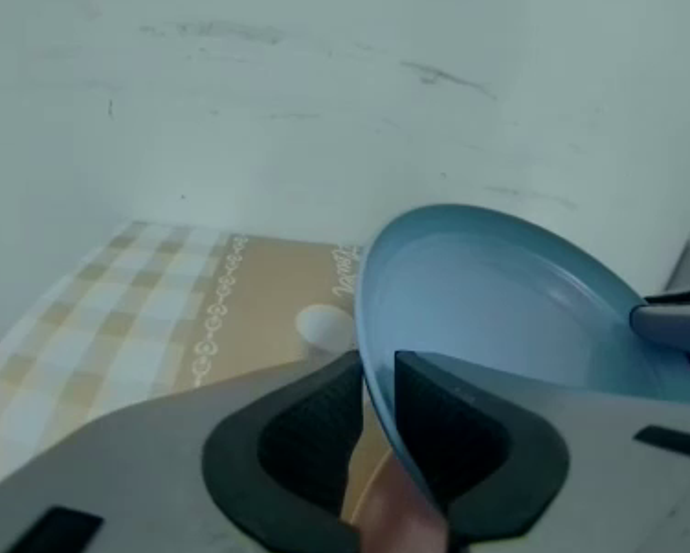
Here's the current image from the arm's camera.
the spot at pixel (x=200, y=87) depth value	11in.
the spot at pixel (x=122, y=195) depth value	14in.
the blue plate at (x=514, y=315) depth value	7in.
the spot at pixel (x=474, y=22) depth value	10in.
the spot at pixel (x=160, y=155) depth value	13in.
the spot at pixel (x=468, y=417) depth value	3in.
